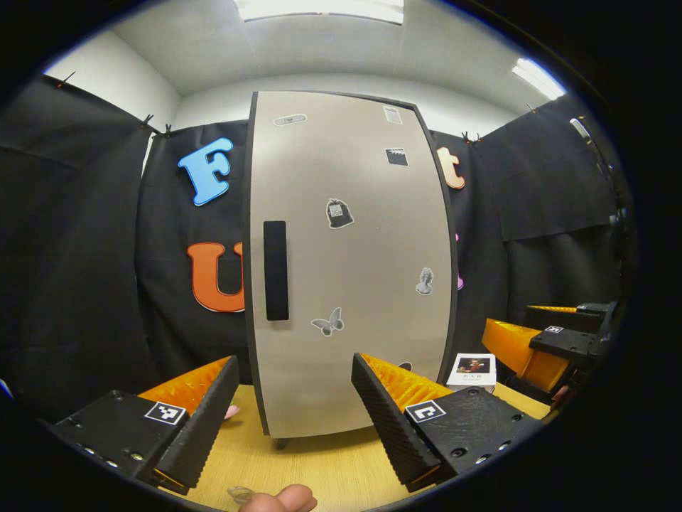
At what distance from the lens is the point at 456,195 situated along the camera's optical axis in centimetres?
87.7

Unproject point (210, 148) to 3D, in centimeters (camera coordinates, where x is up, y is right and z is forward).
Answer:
(53.7, -53.7, 76.0)

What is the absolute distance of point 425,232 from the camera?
1.225ft

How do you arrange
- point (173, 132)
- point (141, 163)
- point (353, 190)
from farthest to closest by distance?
point (173, 132) → point (141, 163) → point (353, 190)

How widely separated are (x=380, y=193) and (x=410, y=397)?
0.335 metres

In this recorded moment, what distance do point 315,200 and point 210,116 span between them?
4.588 feet

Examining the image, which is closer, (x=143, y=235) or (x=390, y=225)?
(x=390, y=225)

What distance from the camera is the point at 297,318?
318 mm

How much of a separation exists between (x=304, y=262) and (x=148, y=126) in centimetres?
111.6

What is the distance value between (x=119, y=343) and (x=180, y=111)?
170.9 centimetres

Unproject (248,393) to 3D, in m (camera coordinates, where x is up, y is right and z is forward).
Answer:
(-0.553, -0.298, 0.610)

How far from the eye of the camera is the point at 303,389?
0.313 metres

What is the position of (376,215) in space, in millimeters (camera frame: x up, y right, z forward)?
(72, 58, 355)

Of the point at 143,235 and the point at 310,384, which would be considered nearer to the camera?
the point at 310,384

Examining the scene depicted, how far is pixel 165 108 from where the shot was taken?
88.2 cm

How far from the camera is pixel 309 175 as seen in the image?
0.338 metres

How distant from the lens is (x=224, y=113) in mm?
1047

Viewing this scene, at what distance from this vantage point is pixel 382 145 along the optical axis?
372 mm

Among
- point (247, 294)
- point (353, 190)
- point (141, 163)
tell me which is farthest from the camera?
point (141, 163)

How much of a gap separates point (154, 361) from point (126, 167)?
3.056ft

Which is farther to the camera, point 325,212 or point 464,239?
point 464,239

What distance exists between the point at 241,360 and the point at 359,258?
0.655 meters

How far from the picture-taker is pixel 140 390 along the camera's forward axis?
1.550 ft
